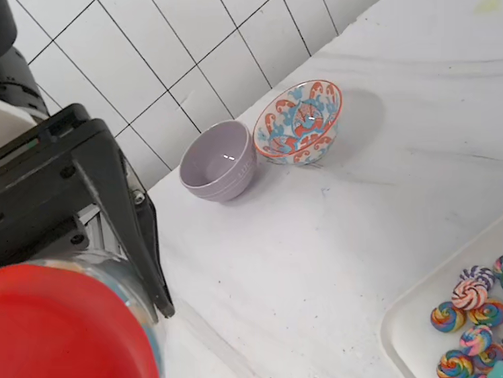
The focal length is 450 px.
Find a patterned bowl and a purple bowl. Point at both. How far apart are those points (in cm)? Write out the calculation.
Patterned bowl: at (296, 126), depth ≈ 62.3 cm
Purple bowl: at (224, 179), depth ≈ 58.2 cm
Gap across the image ≈ 12.4 cm
Depth gap = 62.3 - 58.2 = 4.1 cm
Distance = √(gap across the image² + depth gap²) = √(12.4² + 4.1²) = 13.1 cm
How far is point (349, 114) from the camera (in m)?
0.602
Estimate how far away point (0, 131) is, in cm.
20.8
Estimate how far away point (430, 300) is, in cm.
40.9
